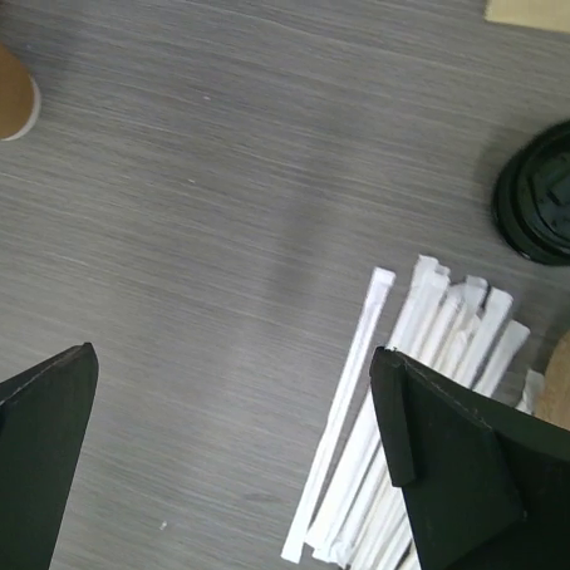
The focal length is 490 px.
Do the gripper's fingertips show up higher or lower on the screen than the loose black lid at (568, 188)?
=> In the camera image, the gripper's fingertips appear lower than the loose black lid at (568, 188).
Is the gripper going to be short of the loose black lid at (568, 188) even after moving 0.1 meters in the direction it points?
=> yes
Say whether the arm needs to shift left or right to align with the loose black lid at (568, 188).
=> I'm going with right.
